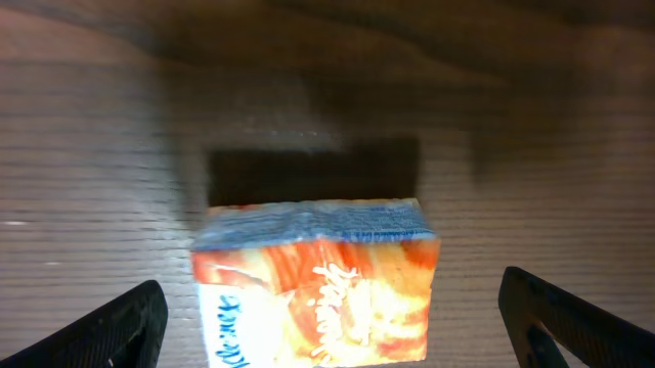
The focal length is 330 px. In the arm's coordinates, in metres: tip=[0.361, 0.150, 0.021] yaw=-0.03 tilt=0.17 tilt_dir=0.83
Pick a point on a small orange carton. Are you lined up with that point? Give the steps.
Small orange carton: pixel (318, 281)
Spot straight below the gripper: (323, 300)
Error right in the picture ≈ -0.001 m
Error up in the picture ≈ 0.006 m
Picture right, in the arm's axes = (cos(yaw), sin(yaw)) = (cos(-0.03), sin(-0.03)) = (1.000, -0.030)
Picture up, in the arm's axes = (-sin(yaw), cos(yaw)) = (0.030, 1.000)
Move = error right × picture right + error up × picture up = -0.001 × (1.000, -0.030) + 0.006 × (0.030, 1.000) = (-0.001, 0.006) m
Goal = tip + move = (0.361, 0.150) + (-0.001, 0.006) = (0.360, 0.156) m
Distance to move = √((-0.001)² + 0.006²) = 0.006 m
Lined up (within 0.02 m)? 0.006 < 0.02, so yes
